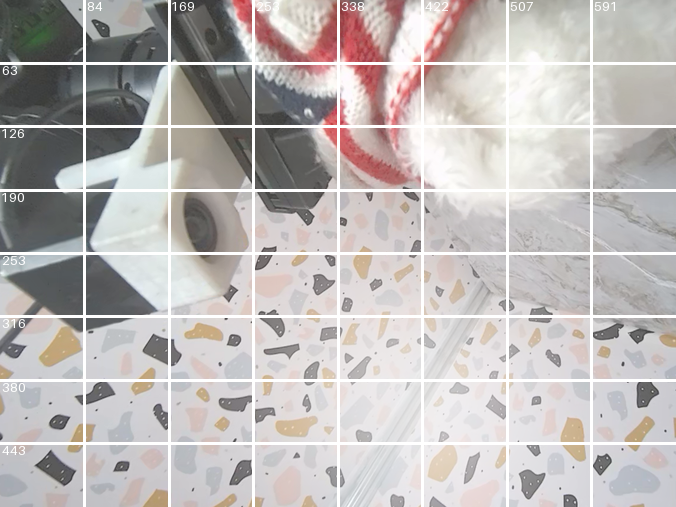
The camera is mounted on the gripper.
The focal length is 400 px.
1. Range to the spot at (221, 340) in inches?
31.3 inches.
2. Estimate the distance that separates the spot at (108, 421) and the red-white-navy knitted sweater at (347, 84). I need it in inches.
31.6 inches.
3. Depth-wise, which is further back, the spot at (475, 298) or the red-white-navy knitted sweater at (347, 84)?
The spot at (475, 298).
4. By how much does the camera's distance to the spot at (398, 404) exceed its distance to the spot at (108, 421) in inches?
5.1 inches.
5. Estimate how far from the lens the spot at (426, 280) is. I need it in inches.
35.2 inches.
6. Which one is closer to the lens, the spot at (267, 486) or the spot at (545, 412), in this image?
The spot at (545, 412).
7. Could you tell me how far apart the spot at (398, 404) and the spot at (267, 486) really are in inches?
10.9 inches.
